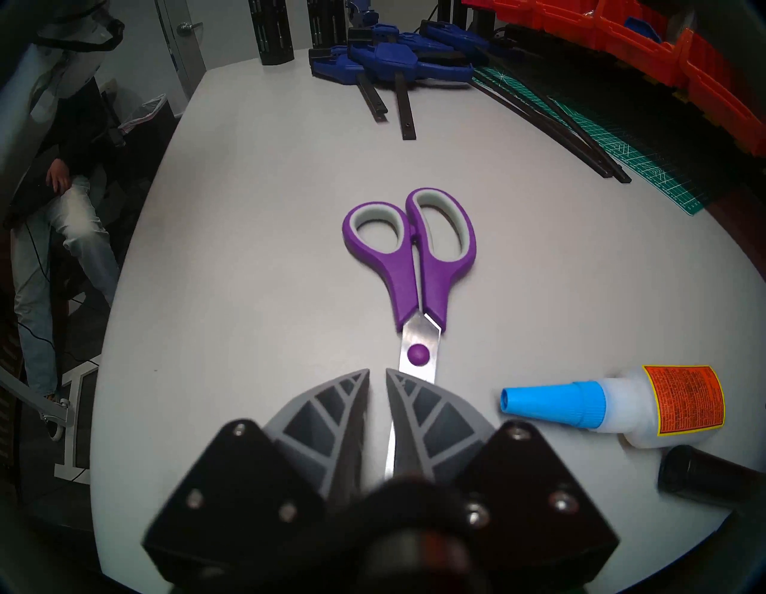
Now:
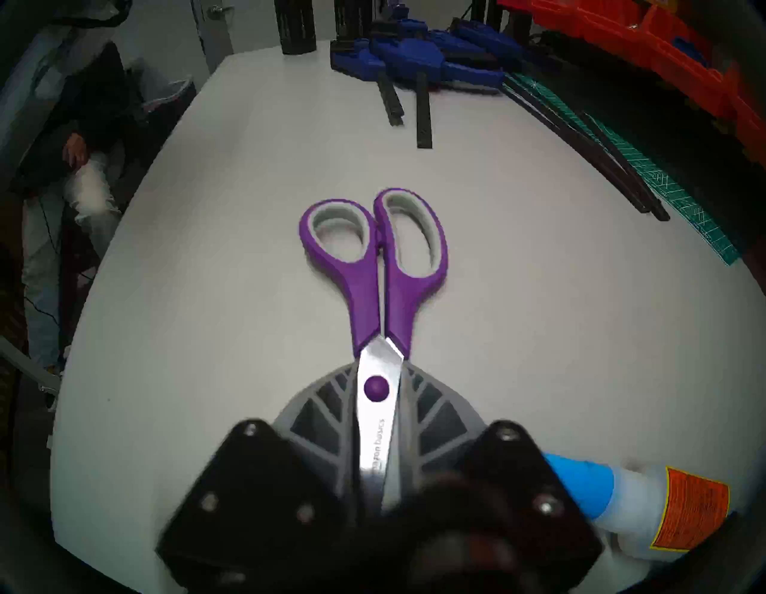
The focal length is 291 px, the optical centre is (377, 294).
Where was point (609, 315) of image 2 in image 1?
[581, 259]
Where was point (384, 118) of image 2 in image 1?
[368, 117]
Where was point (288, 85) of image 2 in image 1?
[274, 94]
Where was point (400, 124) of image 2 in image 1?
[384, 120]
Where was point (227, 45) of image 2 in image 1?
[198, 61]
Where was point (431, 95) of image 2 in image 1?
[409, 93]
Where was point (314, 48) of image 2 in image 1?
[292, 58]
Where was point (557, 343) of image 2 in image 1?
[540, 282]
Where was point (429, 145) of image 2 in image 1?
[413, 137]
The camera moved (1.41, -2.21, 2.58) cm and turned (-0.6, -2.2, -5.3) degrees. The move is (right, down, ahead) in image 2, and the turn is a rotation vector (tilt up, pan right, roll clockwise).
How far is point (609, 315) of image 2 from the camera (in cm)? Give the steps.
Match in image 1: (581, 259)
Lens distortion: too large to triangulate
Estimated depth ≈ 13.4 cm
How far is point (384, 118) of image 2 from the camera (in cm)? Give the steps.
Match in image 1: (368, 117)
Lens distortion: too large to triangulate
Estimated depth ≈ 27.3 cm
